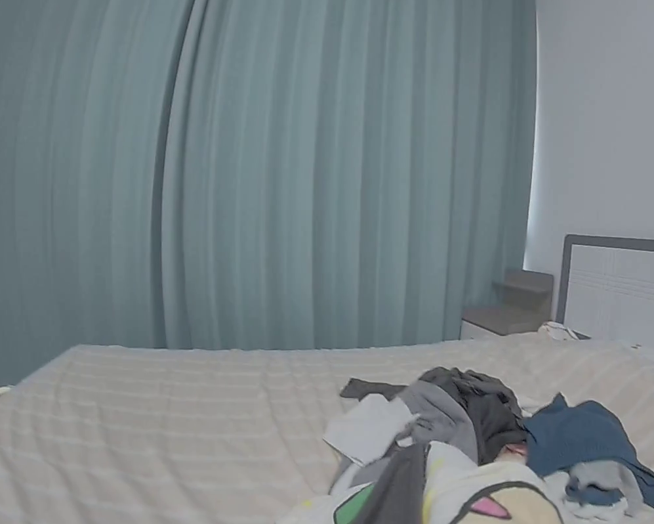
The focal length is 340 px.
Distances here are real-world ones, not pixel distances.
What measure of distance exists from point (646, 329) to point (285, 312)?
1416 millimetres

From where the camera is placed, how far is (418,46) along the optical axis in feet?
4.646

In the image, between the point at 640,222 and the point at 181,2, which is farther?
the point at 181,2

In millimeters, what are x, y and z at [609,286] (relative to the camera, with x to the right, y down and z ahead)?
(1067, 92, 1001)

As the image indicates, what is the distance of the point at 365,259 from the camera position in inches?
58.59

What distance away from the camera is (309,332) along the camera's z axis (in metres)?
1.461

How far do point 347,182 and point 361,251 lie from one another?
29.7cm

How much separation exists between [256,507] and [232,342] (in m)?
1.039

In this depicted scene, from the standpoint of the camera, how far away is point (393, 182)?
1.450 meters

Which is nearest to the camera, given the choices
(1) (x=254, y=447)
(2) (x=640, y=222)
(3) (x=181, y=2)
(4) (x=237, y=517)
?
(4) (x=237, y=517)

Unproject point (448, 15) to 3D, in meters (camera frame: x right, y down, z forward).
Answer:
(0.525, -1.242, 1.395)

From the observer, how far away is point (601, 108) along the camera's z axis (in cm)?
104.3

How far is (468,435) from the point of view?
478mm

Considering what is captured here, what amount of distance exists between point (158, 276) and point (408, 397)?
119.8 cm

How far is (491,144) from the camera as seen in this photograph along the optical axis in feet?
4.977

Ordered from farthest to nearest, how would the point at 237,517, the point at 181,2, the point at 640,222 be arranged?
the point at 181,2 > the point at 640,222 > the point at 237,517

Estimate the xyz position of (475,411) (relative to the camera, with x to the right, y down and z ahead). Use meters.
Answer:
(0.259, 0.276, 0.542)

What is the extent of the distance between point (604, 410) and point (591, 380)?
0.708 feet

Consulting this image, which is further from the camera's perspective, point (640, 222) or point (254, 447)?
point (640, 222)

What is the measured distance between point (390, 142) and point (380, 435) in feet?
4.038

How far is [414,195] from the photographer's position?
146.9cm

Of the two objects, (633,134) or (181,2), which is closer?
(633,134)

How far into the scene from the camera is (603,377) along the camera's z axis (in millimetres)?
644
